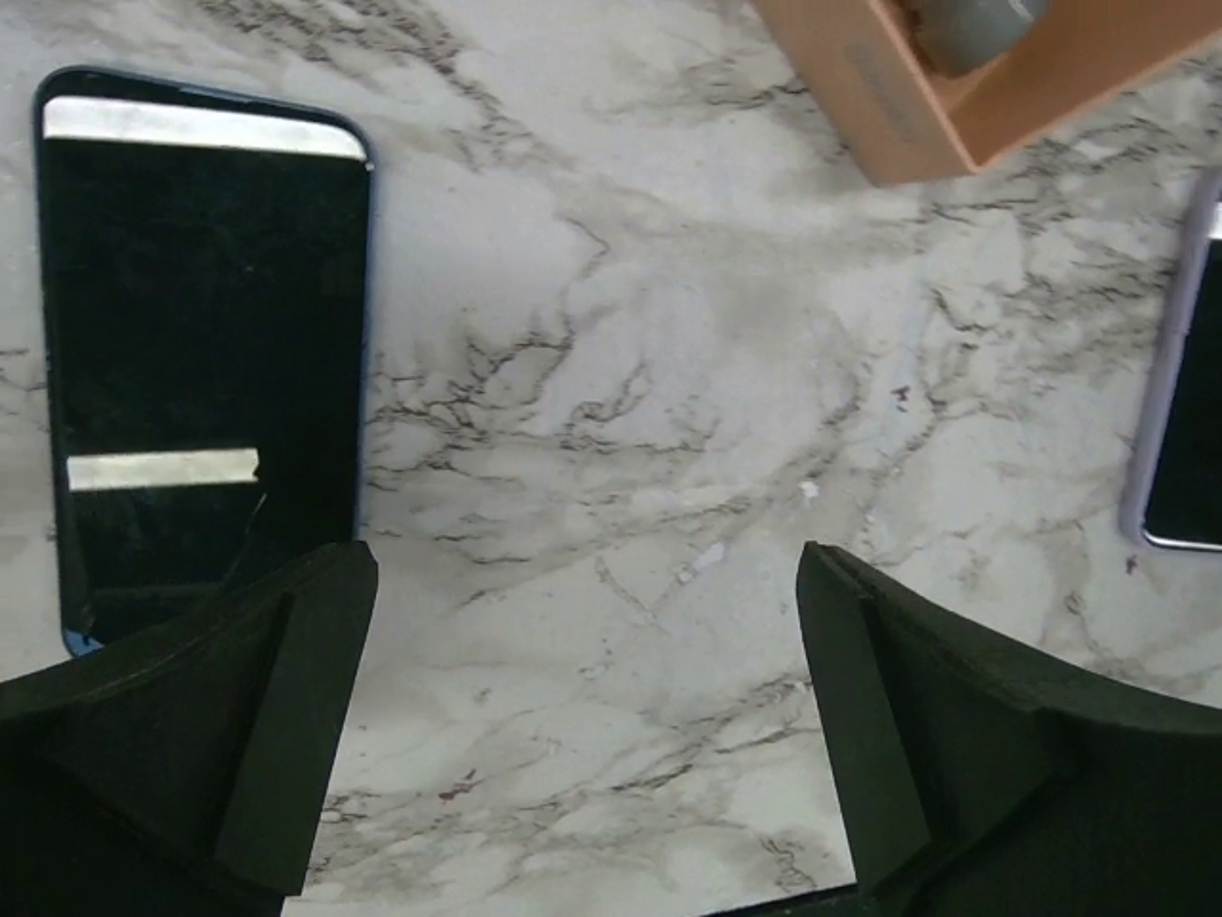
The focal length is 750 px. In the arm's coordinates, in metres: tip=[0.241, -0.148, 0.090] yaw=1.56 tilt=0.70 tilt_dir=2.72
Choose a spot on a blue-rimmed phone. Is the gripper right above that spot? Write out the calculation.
Blue-rimmed phone: pixel (201, 365)
Going straight down, the gripper lands at: (507, 470)
Error right in the picture ≈ -0.076 m
Error up in the picture ≈ 0.035 m
Picture right, in the arm's axes = (cos(yaw), sin(yaw)) = (cos(1.56), sin(1.56)) = (0.011, 1.000)
Picture up, in the arm's axes = (-sin(yaw), cos(yaw)) = (-1.000, 0.011)
Move = error right × picture right + error up × picture up = -0.076 × (0.011, 1.000) + 0.035 × (-1.000, 0.011) = (-0.036, -0.076) m
Goal = tip + move = (0.241, -0.148) + (-0.036, -0.076) = (0.205, -0.224) m
Distance to move = √((-0.036)² + (-0.076)²) = 0.084 m
Lined up (within 0.02 m)? 0.084 ≥ 0.02, so no
